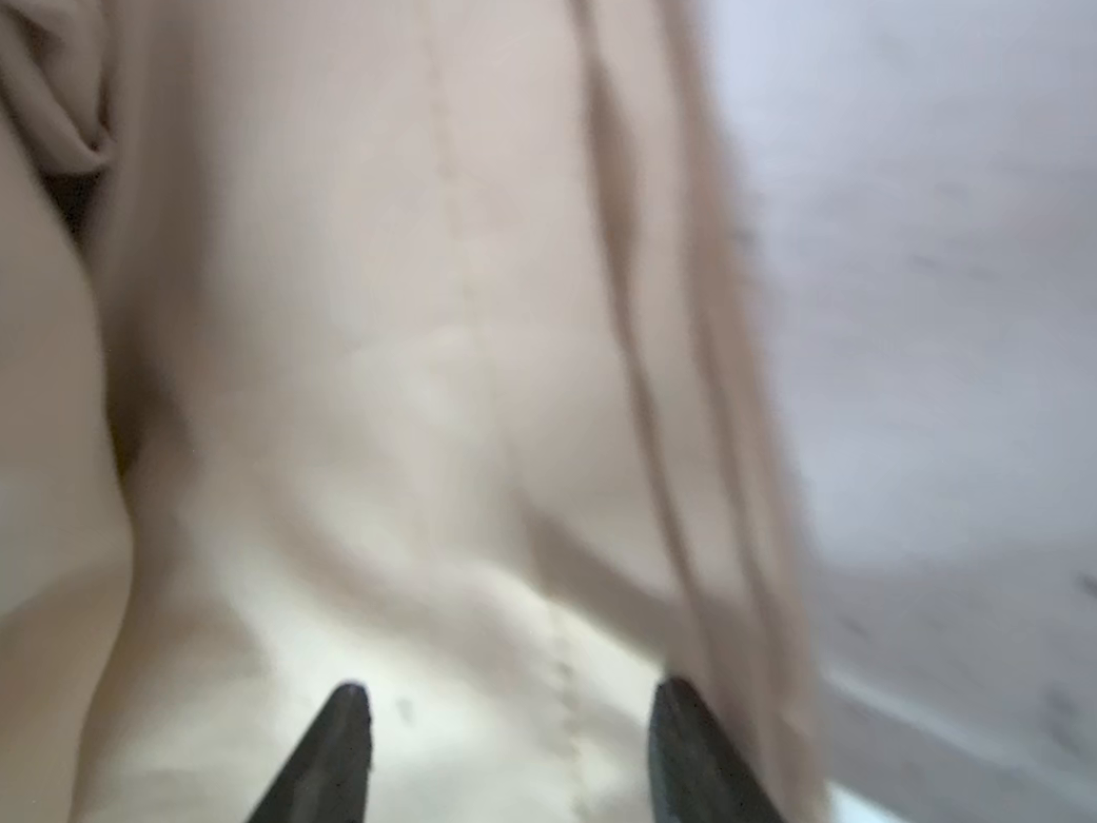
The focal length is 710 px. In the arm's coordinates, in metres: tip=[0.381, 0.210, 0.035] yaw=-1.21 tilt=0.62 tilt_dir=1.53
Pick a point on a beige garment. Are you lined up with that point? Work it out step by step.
Beige garment: pixel (547, 560)
Going straight down, the gripper lands at: (564, 647)
Gap right in the image ≈ -0.004 m
Gap up in the image ≈ 0.013 m
Image right, in the arm's axes = (cos(yaw), sin(yaw)) = (cos(-1.21), sin(-1.21)) = (0.353, -0.936)
Image up, in the arm's axes = (-sin(yaw), cos(yaw)) = (0.936, 0.353)
Move = gap right × image right + gap up × image up = -0.004 × (0.353, -0.936) + 0.013 × (0.936, 0.353) = (0.011, 0.008) m
Goal = tip + move = (0.381, 0.210) + (0.011, 0.008) = (0.392, 0.218) m
Distance to move = √(0.011² + 0.008²) = 0.014 m
Lined up (within 0.02 m)? 0.014 < 0.02, so yes
